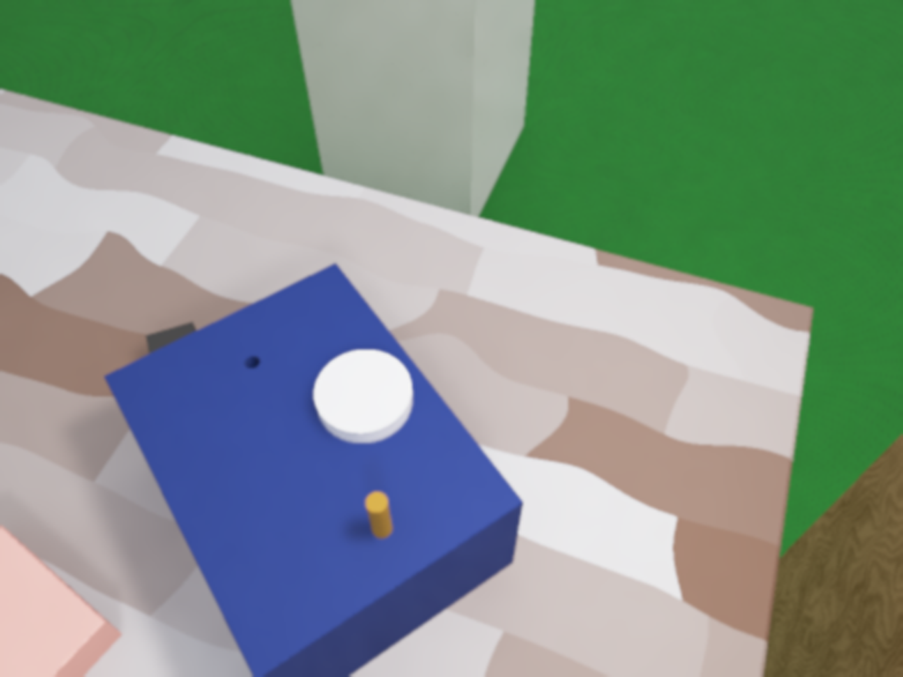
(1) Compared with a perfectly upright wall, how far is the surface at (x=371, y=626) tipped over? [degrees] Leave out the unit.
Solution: 0
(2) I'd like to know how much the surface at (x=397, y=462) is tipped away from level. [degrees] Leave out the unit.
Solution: 0
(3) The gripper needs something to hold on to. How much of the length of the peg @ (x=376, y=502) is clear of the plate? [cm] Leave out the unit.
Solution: 3
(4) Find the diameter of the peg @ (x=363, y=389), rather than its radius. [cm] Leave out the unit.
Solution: 4
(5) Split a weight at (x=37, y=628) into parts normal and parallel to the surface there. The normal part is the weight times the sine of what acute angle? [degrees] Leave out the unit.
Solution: 90
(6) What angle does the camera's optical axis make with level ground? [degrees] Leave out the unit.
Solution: 55
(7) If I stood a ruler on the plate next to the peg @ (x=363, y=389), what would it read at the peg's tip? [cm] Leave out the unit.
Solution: 1
